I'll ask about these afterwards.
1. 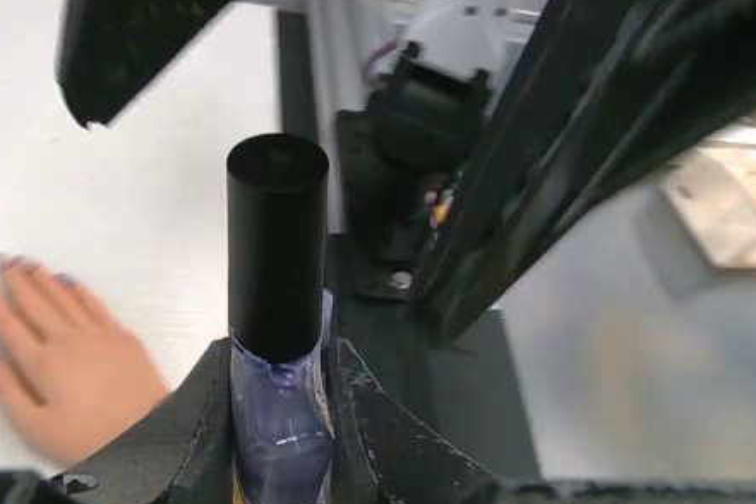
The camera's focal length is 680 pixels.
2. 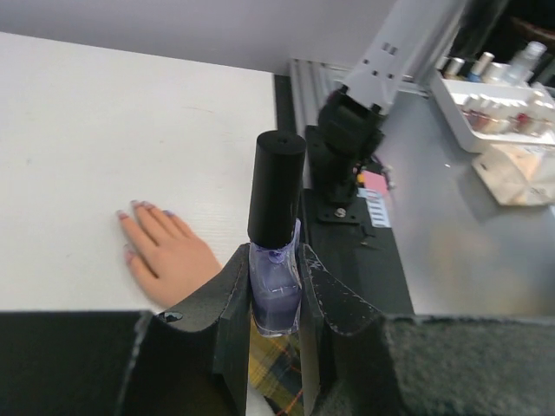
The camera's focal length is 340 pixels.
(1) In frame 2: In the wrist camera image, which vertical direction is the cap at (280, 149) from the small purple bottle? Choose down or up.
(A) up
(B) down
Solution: A
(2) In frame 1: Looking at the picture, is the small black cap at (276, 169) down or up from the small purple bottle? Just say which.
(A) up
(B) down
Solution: A
